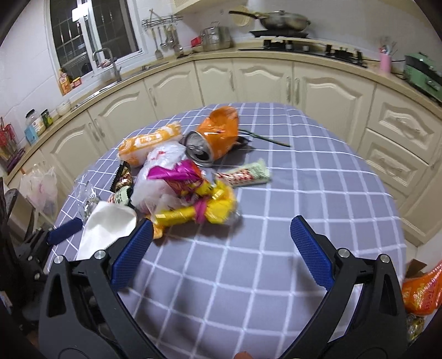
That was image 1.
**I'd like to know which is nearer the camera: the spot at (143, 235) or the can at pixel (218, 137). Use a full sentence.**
The nearer to the camera, of the spot at (143, 235) and the can at pixel (218, 137), is the spot at (143, 235).

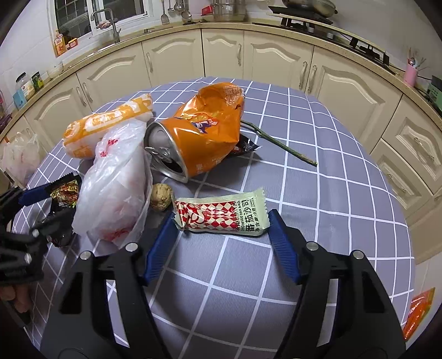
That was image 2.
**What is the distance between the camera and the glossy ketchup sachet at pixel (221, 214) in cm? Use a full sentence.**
From the lens, the glossy ketchup sachet at pixel (221, 214) is about 11.6 cm away.

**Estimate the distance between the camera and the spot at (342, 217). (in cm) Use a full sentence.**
The spot at (342, 217) appears at a camera distance of 11.5 cm.

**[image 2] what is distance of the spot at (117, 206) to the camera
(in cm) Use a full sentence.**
The distance between the lens and the spot at (117, 206) is 9.3 cm.

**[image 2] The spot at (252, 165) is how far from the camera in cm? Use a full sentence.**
Measured from the camera, the spot at (252, 165) is 15.5 cm away.

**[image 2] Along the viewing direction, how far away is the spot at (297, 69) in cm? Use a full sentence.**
The range from the camera to the spot at (297, 69) is 62.4 cm.

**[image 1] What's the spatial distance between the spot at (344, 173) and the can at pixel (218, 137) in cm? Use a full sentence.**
The spot at (344, 173) and the can at pixel (218, 137) are 17.9 cm apart.

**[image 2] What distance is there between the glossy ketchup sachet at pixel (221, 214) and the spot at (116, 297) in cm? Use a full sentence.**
The direct distance between the glossy ketchup sachet at pixel (221, 214) and the spot at (116, 297) works out to 10.8 cm.

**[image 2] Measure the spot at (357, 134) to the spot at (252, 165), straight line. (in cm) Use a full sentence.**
From the spot at (357, 134) to the spot at (252, 165) it is 70.1 cm.

